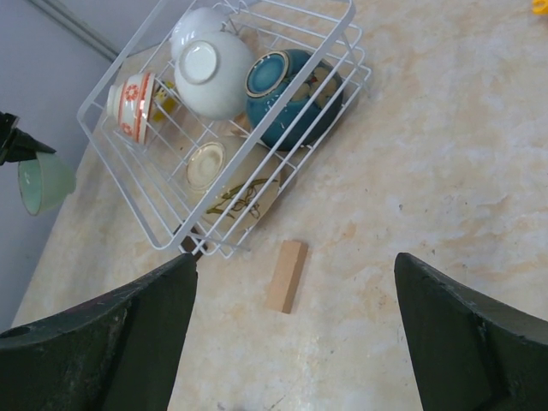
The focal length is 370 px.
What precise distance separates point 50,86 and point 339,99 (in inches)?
28.66

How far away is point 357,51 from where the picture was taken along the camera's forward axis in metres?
0.473

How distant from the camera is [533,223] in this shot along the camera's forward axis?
0.281 metres

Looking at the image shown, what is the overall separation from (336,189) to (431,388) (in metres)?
0.315

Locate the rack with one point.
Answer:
(344, 35)

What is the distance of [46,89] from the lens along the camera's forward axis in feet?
2.776

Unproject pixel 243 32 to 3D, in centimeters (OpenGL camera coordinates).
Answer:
(-5.1, 30.1, -65.1)

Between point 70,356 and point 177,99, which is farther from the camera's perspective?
point 177,99

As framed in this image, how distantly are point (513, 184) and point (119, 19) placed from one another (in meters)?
0.866

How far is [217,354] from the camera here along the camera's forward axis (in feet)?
1.383

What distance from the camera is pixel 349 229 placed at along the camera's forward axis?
38.2 centimetres

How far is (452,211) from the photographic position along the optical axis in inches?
12.78

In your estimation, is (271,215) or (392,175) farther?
(271,215)

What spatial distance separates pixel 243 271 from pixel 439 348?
36.0cm

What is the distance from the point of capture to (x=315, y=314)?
368 millimetres

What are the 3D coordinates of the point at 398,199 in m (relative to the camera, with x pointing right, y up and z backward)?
(0.125, 0.006, -0.361)

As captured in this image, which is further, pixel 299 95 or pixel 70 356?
pixel 299 95

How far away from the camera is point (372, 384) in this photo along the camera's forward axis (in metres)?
0.311
